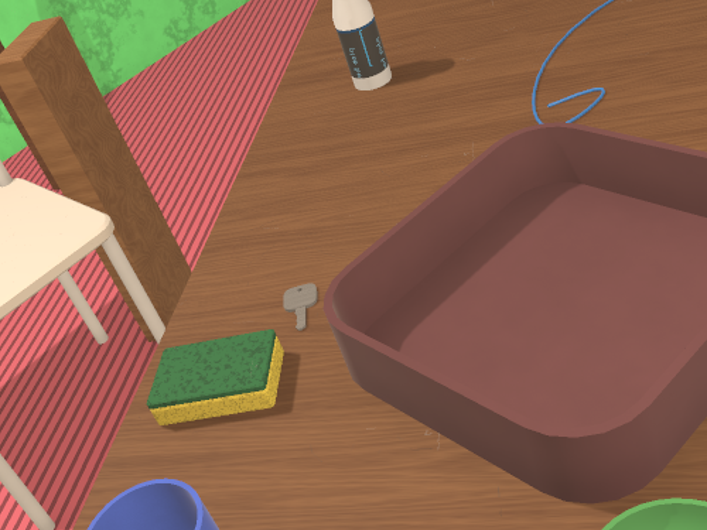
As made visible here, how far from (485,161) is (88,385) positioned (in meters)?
1.573

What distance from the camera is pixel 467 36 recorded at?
3.360 ft

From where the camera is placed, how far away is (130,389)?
2028mm

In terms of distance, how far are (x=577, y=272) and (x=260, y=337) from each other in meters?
0.234

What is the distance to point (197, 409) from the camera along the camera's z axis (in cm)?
65.6

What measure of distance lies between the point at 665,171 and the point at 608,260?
0.256ft

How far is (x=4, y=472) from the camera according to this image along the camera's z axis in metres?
1.663

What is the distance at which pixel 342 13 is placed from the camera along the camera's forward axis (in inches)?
37.06

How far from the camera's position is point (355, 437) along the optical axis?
0.608m

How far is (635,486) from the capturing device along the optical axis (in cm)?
51.3

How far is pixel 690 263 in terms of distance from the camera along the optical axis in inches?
25.11

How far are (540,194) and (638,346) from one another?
194 mm

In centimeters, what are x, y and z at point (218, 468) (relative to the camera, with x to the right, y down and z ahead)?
(-9.0, 13.6, 62.2)

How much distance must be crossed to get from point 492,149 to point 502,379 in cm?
20.3

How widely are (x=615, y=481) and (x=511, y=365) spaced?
12.5 centimetres

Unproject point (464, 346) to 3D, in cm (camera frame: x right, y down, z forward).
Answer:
(7.6, 5.6, 63.9)

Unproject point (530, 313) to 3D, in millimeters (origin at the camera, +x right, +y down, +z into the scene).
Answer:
(124, 33, 646)

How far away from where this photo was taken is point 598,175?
28.54 inches
